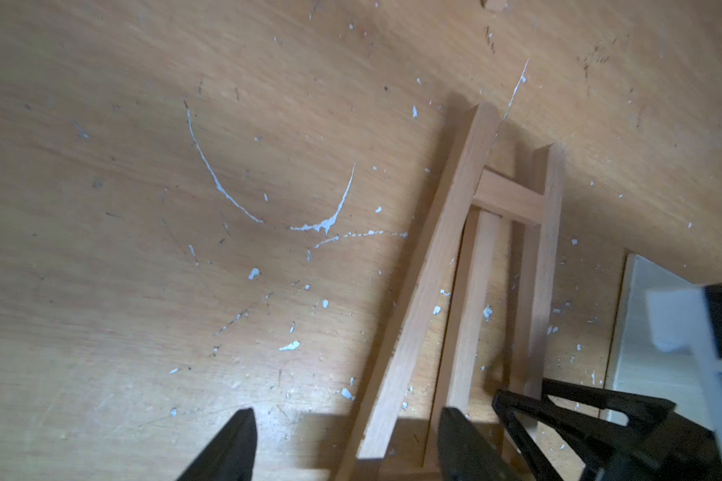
Alignment to the back easel, two components please: lateral and vertical.
=> 9.0 cm to the right and 4.1 cm up.
